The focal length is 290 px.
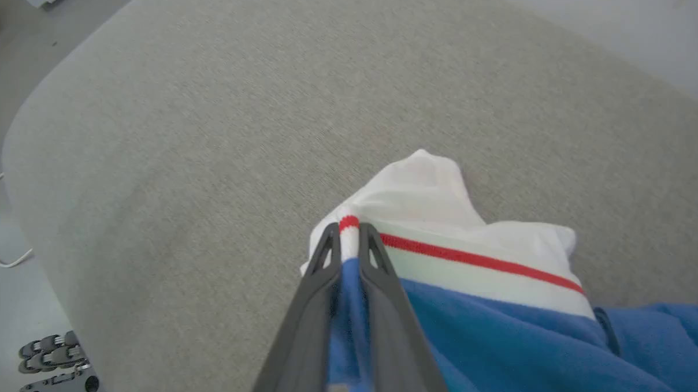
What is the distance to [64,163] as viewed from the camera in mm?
263

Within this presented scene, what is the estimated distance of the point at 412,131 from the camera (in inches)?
8.31

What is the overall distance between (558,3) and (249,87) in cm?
35.7

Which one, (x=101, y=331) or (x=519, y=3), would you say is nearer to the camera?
(x=101, y=331)

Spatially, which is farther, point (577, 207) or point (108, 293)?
point (108, 293)

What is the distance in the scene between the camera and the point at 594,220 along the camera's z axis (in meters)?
0.177

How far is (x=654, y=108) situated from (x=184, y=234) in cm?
37.3

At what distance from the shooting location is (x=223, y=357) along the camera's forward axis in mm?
182

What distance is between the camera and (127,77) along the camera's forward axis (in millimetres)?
280

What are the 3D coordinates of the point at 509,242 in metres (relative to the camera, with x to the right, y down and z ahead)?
(0.087, 0.025, 0.153)

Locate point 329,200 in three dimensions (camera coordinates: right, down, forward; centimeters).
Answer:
(-1.4, 0.3, 19.8)

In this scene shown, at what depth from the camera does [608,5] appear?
0.294m

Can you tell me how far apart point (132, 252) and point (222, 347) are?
0.352ft

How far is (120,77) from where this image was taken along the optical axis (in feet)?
0.927

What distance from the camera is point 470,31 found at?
25.1cm

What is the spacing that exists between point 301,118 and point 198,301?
0.500 feet

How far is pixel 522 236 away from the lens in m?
0.157

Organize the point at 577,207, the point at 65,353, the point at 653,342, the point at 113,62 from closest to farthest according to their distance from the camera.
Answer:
the point at 653,342
the point at 577,207
the point at 65,353
the point at 113,62

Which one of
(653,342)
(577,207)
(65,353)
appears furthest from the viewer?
(65,353)

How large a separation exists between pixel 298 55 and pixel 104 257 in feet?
0.760

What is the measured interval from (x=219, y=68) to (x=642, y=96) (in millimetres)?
358

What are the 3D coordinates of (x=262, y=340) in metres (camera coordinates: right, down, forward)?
(-0.055, 0.091, 0.179)

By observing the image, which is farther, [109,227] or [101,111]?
[101,111]
